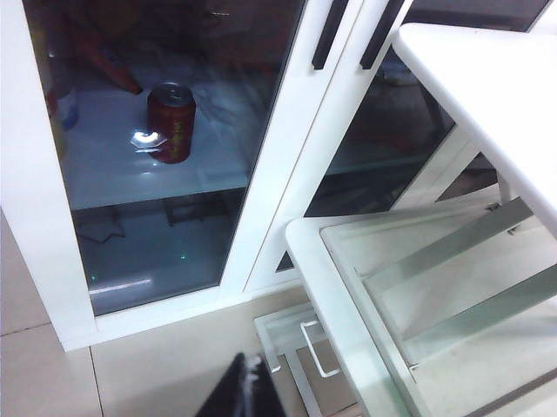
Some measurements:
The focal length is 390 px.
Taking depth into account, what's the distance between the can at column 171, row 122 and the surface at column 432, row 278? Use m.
0.504
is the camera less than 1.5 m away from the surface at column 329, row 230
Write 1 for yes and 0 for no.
1
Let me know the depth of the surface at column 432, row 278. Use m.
0.696
